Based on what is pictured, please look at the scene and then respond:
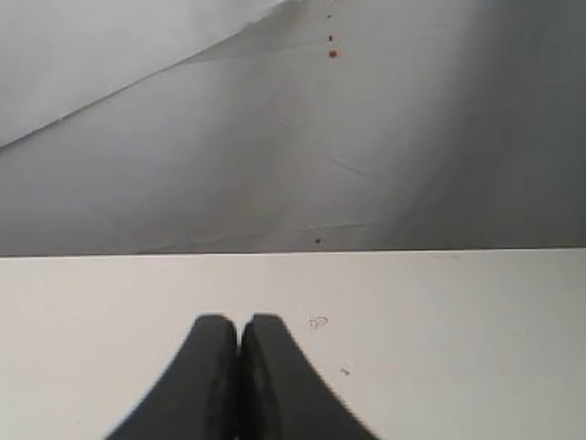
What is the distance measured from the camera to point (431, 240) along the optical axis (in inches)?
38.78

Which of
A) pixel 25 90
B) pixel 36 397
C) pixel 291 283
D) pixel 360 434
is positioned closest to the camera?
pixel 360 434

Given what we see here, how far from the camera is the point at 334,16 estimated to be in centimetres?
85.4

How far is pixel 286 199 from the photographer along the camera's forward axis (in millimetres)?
945

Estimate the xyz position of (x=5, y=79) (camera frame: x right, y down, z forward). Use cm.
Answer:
(-33.2, -16.3, 85.0)

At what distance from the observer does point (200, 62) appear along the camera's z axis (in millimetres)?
862

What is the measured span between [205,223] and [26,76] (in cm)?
27.9

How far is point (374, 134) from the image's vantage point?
0.918m

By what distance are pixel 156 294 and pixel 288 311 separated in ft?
0.377

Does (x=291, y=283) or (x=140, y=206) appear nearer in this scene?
(x=291, y=283)

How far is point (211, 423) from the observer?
0.269 ft

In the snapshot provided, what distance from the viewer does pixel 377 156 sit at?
0.930 m

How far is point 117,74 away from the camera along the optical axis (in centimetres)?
85.8

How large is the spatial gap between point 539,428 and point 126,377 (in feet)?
0.877

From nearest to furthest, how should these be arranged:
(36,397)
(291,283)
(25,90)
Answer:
(36,397) → (291,283) → (25,90)

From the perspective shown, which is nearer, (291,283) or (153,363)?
(153,363)

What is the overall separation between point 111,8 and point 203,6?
103 millimetres

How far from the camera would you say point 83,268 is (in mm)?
679

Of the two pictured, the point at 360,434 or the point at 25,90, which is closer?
the point at 360,434

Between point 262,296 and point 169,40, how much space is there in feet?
1.179

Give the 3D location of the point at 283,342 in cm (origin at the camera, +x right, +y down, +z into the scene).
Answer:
(-0.1, 1.7, 10.3)

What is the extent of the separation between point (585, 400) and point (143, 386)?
0.286 m

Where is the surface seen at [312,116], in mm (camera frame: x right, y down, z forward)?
(24, -123, 901)
